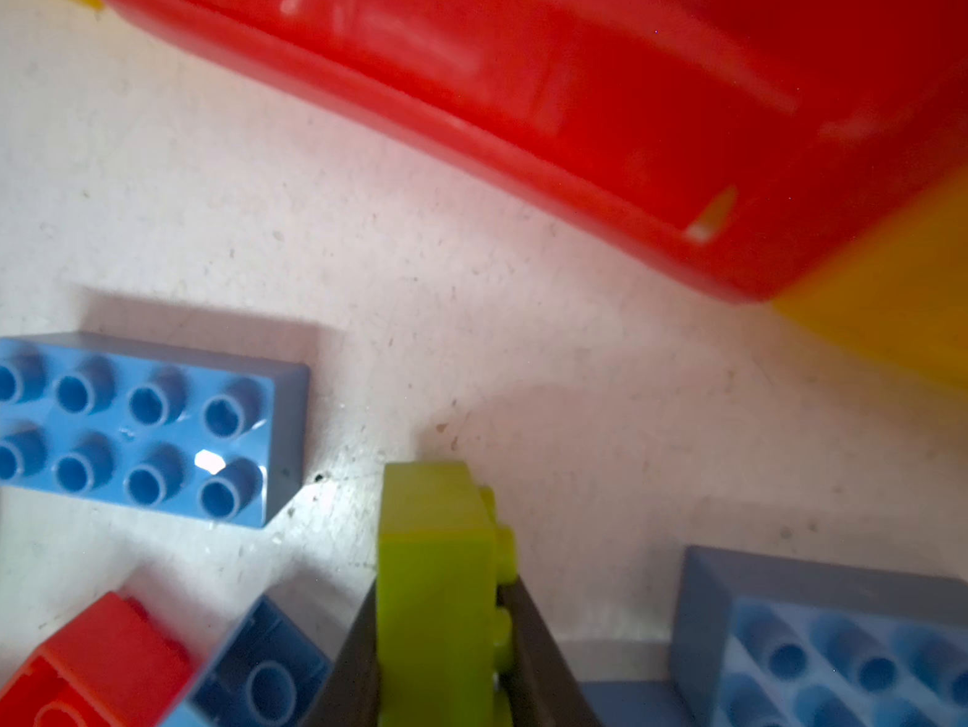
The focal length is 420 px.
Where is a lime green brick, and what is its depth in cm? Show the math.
Location: (445, 547)
Edge pixels: (376, 597), (496, 597)
Size in the image = 496 − 376 = 120 px
Actual size ≈ 1.9 cm
Depth = focal length × actual size ÷ size in the image = 420 × 1.9 ÷ 120 = 6.7 cm
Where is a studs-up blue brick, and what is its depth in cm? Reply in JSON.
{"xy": [164, 429], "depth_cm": 9.0}
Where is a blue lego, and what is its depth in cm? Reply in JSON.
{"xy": [255, 689], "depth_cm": 9.7}
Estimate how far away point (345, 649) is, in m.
0.071
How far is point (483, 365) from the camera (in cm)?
10.1
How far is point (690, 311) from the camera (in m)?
0.096
